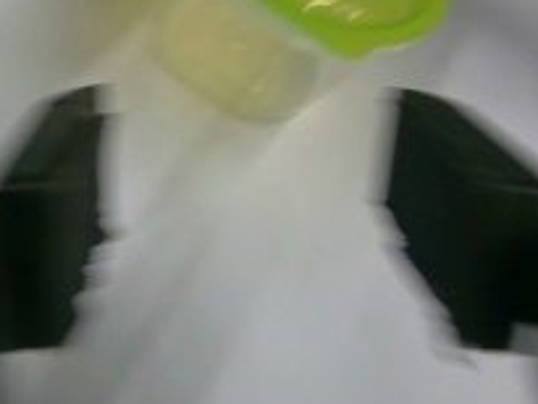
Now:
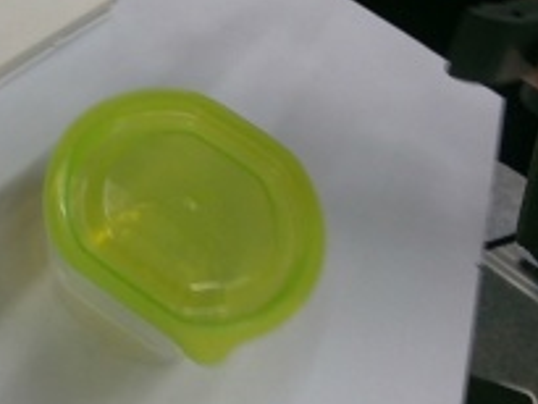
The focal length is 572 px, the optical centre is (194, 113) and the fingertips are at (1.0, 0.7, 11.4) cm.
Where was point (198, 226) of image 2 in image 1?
out of view
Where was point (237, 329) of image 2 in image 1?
[375, 34]
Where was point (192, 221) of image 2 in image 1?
out of view
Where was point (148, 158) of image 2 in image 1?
out of view
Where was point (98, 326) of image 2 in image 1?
[195, 83]
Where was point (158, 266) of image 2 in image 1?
out of view
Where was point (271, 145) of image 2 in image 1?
out of view
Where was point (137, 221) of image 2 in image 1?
out of view
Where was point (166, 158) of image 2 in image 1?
out of view
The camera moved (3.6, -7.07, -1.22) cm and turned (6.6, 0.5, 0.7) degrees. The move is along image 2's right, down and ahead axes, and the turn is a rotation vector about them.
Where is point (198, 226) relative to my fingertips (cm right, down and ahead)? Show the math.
Match in image 1: out of view, so can't triangulate
Depth ≈ 20.4 cm
Right of the camera = (x - centre x) * depth / focal length = (198 - 194) * 20.4 / 572 = 0.1 cm
Down from the camera = (y - centre y) * depth / focal length = (226 - 113) * 20.4 / 572 = 4.0 cm
Offset = (right, down, depth) - fingertips = (0.1, 4.0, 20.4) - (1.0, 0.7, 11.4) = (-0.9, 3.3, 9.0) cm
Is that point where the fingertips would close? no
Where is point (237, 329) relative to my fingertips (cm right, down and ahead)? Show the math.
Match in image 1: (375, 34)
Lens distortion: small
Corrected for the turn = (375, 34) rotated by (-6.6, -0.5, -0.7) degrees = (367, 98)
Shift in y = 98 - 329 = -231 px
Pixels from centre = 98 - 113 = -15 px
Depth = (focal length * move down - pixels from centre * move ahead) / shift = (572 * (-7.07) - (-15) * (-1.22)) / (-231) = (-4044.04 - 18.3) / (-231) = -4062.34 / (-231) = 17.6 cm
Right of the camera = (x - centre x) * depth / focal length = (237 - 194) * 17.6 / 572 = 1.3 cm
Down from the camera = (y - centre y) * depth / focal length = (329 - 113) * 17.6 / 572 = 6.6 cm
Offset = (right, down, depth) - fingertips = (1.3, 6.6, 17.6) - (1.0, 0.7, 11.4) = (0.3, 5.9, 6.2) cm
Is that point where the fingertips would close? no
